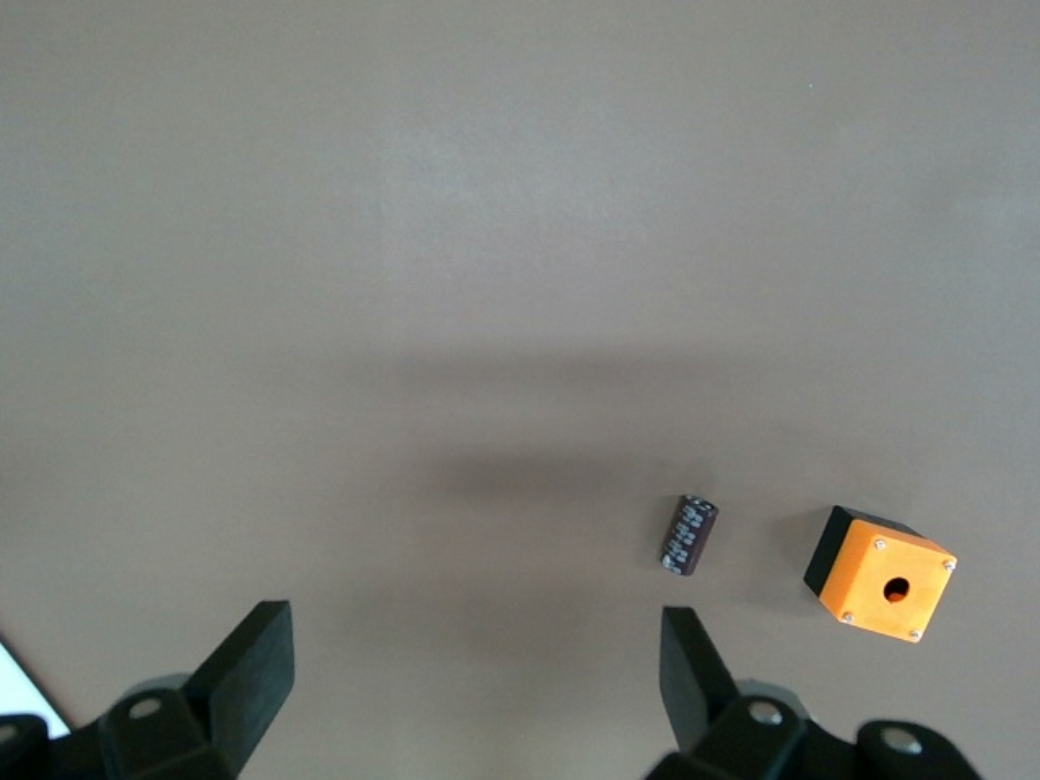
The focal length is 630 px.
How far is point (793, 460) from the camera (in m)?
0.532
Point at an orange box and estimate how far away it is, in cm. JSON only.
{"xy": [884, 577], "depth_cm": 48.9}
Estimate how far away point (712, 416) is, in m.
0.524
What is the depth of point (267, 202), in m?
0.487
